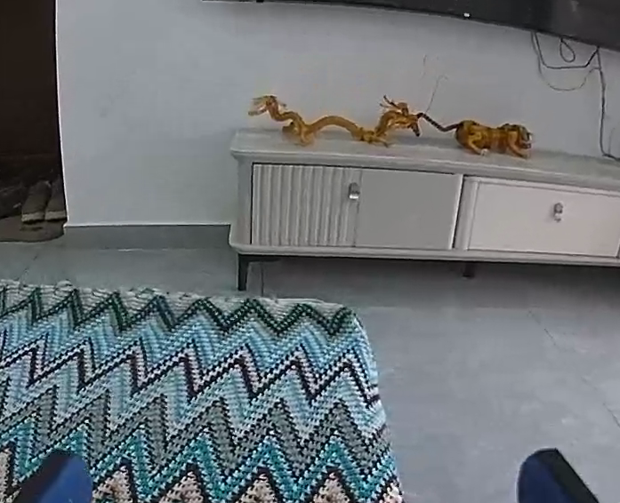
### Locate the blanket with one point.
<91, 381>

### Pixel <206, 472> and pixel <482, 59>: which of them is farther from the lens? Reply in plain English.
Pixel <482, 59> sits farther back.

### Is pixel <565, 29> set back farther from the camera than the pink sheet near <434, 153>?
I'd need a view that shows the pink sheet, and this one doesn't.

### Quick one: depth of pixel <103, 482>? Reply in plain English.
Its depth is about 11.6 inches.

